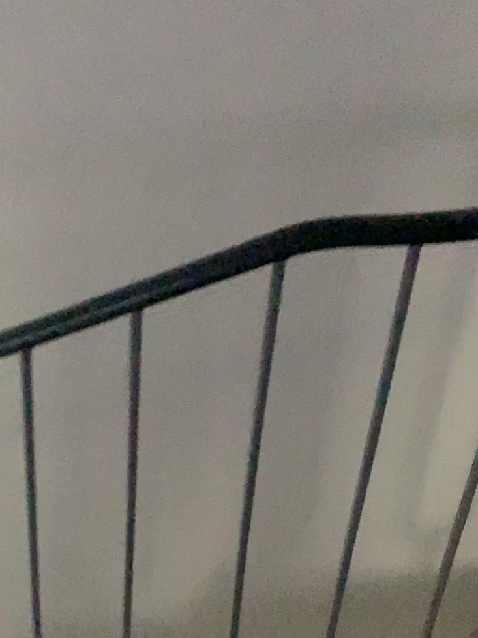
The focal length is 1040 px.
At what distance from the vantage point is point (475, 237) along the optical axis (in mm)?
1194

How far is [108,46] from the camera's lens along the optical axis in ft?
4.84

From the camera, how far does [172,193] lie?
1.60m

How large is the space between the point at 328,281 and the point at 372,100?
0.31 m

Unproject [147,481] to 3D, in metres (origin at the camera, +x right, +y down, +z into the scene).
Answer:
(-0.17, 0.30, 1.91)

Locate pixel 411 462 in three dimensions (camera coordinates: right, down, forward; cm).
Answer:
(31, 26, 190)

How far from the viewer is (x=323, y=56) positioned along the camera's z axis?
1.50 meters

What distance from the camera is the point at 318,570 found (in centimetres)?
202

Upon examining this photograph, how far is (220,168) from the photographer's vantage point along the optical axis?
1.58 meters

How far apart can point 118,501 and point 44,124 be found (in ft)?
2.42

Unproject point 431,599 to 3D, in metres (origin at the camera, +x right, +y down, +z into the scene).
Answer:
(0.29, 0.43, 1.57)

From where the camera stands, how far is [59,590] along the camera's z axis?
2050 mm

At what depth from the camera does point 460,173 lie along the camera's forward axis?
62.5 inches

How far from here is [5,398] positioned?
5.90 ft
